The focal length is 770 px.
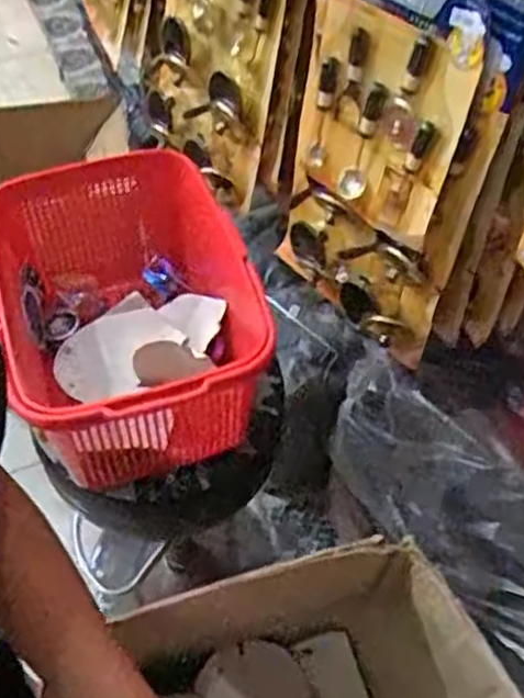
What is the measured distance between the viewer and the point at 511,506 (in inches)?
42.72

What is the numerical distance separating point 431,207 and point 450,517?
48.9cm

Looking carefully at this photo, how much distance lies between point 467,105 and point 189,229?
40.7 cm

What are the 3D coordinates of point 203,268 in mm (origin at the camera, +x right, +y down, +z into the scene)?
(-79, -110, 1041)

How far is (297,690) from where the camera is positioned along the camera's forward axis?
82.0cm

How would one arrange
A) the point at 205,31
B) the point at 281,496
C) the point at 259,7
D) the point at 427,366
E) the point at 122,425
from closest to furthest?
the point at 122,425, the point at 259,7, the point at 205,31, the point at 427,366, the point at 281,496

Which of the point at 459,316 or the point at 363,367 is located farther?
the point at 363,367

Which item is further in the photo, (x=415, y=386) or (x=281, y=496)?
(x=281, y=496)

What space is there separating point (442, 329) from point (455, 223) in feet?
1.008

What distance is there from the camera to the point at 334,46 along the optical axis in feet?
2.848

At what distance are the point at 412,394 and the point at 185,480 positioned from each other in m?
0.393

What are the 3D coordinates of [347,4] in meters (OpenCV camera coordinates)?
(0.093, -0.372, 0.817)

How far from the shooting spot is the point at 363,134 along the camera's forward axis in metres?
0.872

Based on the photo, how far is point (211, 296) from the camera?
41.61 inches

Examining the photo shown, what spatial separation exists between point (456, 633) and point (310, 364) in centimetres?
74.0

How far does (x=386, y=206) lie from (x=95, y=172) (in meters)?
0.433

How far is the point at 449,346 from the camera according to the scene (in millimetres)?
1166

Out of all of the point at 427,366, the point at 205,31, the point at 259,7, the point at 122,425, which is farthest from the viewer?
the point at 427,366

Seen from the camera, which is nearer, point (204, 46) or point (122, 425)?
point (122, 425)

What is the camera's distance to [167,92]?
1.212 metres

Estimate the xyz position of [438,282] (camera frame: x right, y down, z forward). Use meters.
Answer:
(0.210, -0.080, 0.930)

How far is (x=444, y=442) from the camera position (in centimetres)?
113.8

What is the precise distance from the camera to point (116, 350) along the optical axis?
102.5 centimetres
